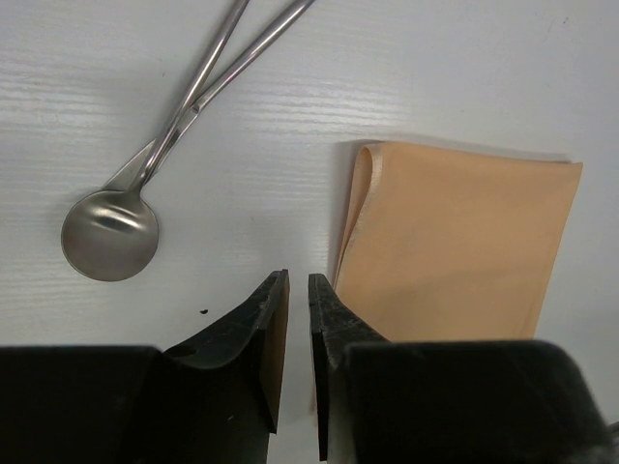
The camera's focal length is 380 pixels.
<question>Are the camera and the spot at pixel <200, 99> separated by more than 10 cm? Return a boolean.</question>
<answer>true</answer>
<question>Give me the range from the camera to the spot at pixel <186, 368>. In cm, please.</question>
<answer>roughly 4.1 cm</answer>
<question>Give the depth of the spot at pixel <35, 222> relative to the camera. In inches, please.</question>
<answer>roughly 8.1 in</answer>
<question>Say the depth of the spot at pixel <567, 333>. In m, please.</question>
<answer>roughly 0.450 m</answer>
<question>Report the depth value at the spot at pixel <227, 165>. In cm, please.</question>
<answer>roughly 23.8 cm</answer>
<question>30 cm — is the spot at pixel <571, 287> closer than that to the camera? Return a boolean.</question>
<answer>false</answer>
